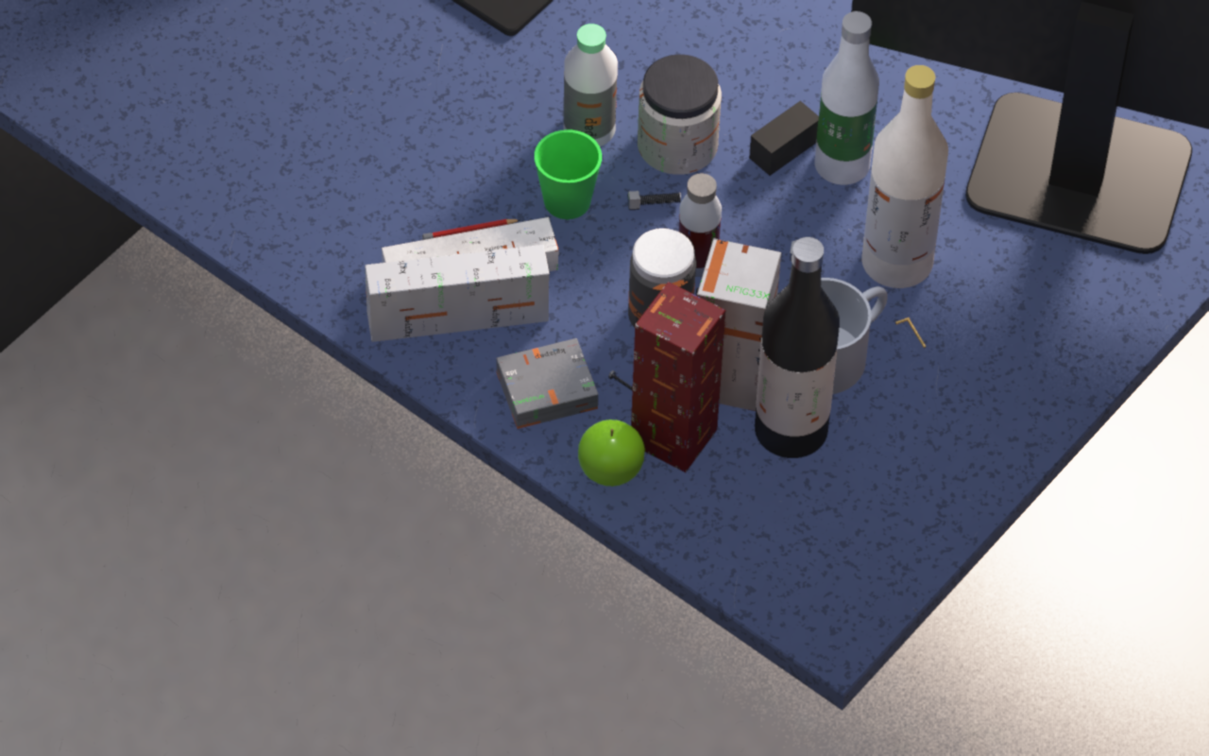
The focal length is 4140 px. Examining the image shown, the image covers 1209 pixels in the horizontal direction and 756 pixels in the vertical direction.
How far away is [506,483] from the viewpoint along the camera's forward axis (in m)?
5.09

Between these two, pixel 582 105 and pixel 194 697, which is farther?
pixel 194 697

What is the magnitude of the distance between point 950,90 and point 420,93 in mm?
577

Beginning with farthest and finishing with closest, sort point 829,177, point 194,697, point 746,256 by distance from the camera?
point 194,697 > point 829,177 > point 746,256

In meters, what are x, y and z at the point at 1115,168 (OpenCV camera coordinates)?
(0.549, -0.224, 4.441)

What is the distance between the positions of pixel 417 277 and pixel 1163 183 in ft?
2.68

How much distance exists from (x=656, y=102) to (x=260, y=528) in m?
0.96

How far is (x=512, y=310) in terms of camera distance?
4.29 metres

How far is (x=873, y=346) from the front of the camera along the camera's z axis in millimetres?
4310

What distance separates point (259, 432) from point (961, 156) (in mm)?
1097

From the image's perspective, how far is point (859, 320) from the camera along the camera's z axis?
4279 mm

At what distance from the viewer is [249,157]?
4441 millimetres

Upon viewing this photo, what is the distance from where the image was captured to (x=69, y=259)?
204.99 inches

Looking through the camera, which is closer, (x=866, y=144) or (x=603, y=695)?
(x=866, y=144)

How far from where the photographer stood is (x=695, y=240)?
4308mm

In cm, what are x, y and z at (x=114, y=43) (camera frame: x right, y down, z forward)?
(-53.6, -36.5, 453.0)

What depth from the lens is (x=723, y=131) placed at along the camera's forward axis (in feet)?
14.68
